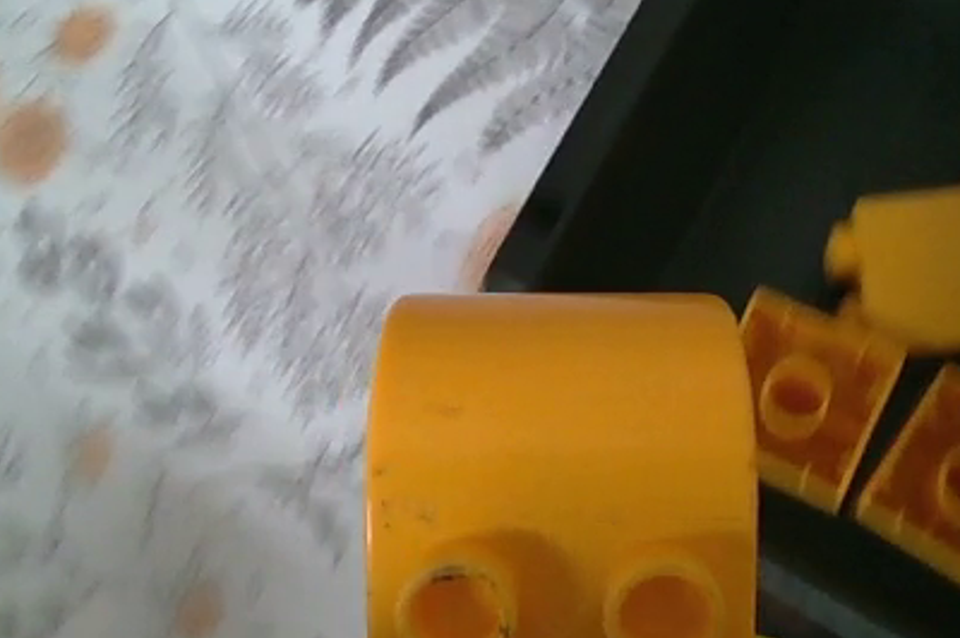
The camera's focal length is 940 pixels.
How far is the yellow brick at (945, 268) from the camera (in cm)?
19.6
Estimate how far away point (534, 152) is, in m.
0.26
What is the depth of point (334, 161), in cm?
26.9
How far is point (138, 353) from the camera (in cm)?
27.4
